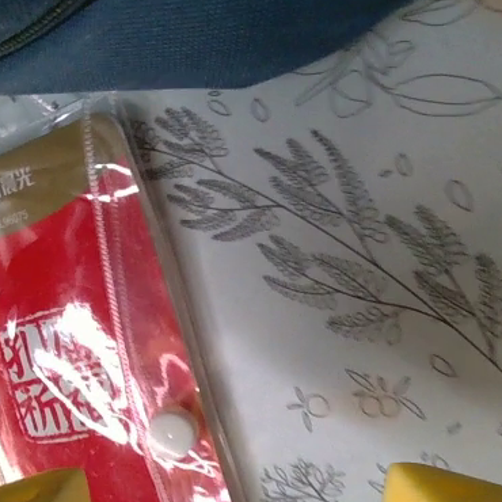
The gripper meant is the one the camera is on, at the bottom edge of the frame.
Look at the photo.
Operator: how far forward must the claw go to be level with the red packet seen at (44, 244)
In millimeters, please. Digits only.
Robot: 68
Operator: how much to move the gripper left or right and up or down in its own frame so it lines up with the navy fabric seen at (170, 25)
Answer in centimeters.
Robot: 1.1 left, 7.4 up
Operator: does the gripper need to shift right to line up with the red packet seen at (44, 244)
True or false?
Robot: False
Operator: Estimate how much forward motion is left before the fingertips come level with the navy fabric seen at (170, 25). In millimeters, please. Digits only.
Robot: 32
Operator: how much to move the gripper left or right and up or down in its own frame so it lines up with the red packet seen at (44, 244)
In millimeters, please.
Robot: 52 left, 21 up
